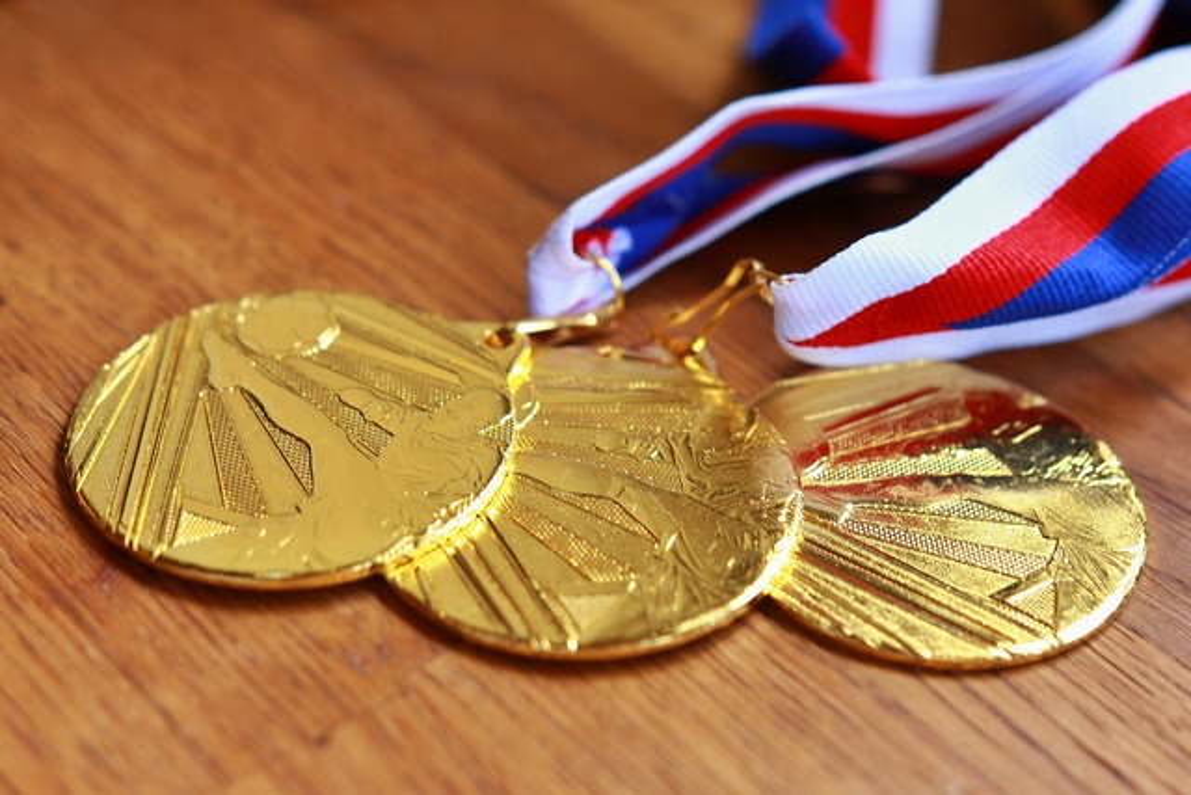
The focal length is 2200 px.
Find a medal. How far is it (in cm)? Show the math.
Position in the image: (293, 438)
Edges: (69, 468), (508, 408)
Apparent size = sqrt((508 - 69)^2 + (468 - 408)^2) = 443 px
Physical size: about 5.0 cm
Distance from the camera = focal length * physical size / apparent size = 2200 * 5.0 / 443 = 24.8 cm
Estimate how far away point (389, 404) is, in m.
0.252
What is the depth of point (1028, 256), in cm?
26.1
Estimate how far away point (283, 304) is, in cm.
26.5
